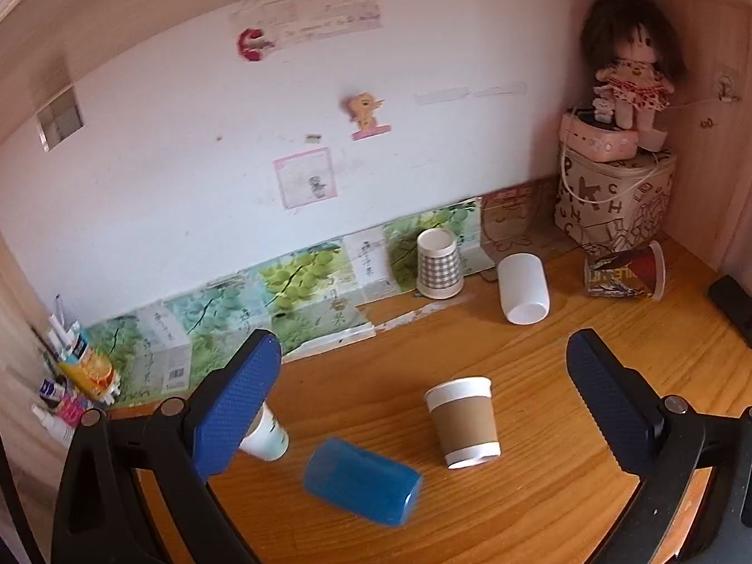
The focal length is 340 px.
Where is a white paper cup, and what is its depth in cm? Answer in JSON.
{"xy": [523, 290], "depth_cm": 42.4}
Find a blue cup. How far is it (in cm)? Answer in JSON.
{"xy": [374, 486], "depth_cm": 24.2}
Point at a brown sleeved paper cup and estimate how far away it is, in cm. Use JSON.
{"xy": [461, 408], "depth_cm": 29.6}
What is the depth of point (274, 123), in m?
0.357
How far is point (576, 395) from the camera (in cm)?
34.1
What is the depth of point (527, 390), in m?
0.359
